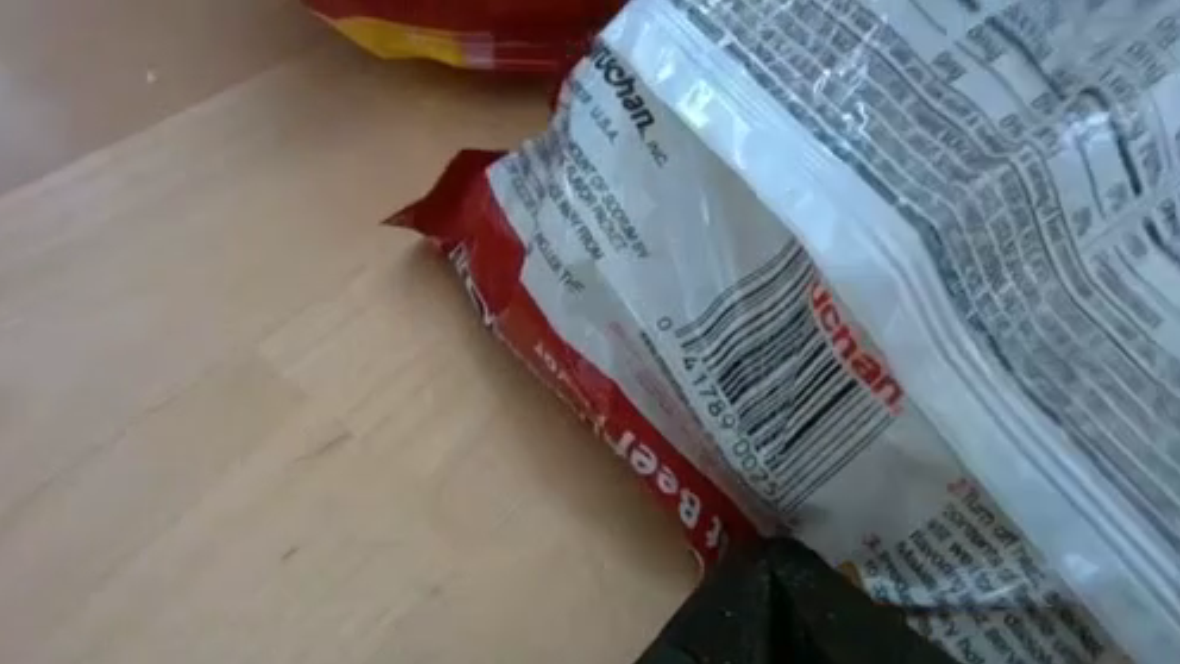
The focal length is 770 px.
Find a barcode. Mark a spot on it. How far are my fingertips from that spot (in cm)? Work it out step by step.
Where the fingertips would meet: at (759, 570), depth ~ 11.0 cm
Barcode: at (810, 412), depth ~ 9.6 cm
Forward = object depth - fingertip depth = 9.6 - 11.0 = -1.4 cm
Right of the fingertips ~ 0.5 cm
Down from the fingertips ~ -2.2 cm
Straight-line distance = sqrt(forward**2 + right**2 + down**2) = sqrt((-1.4)**2 + 0.5**2 + (-2.2)**2) = 2.7 cm
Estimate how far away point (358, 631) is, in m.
0.100
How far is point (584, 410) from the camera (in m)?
0.111
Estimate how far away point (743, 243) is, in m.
0.095
